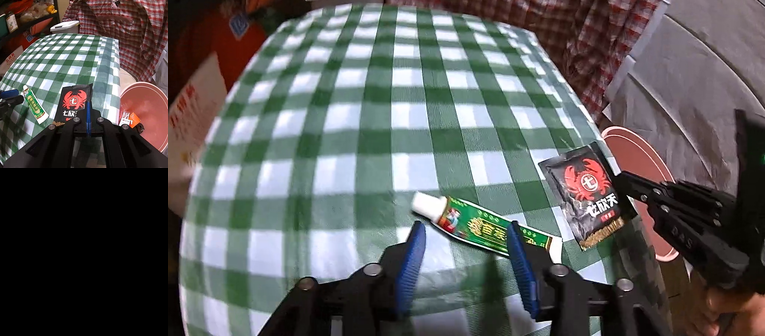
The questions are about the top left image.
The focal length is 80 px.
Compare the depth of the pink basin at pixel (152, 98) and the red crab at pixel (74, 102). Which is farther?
The more distant is the pink basin.
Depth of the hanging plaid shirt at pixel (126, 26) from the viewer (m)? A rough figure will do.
Looks like 0.36 meters.
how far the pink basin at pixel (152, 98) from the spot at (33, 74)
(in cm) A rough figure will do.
Somewhere around 43 centimeters.
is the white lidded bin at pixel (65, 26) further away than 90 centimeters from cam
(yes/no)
no
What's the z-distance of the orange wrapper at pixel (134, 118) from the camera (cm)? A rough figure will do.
Its depth is about 29 centimeters.
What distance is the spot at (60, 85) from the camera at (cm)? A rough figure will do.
Close to 18 centimeters.
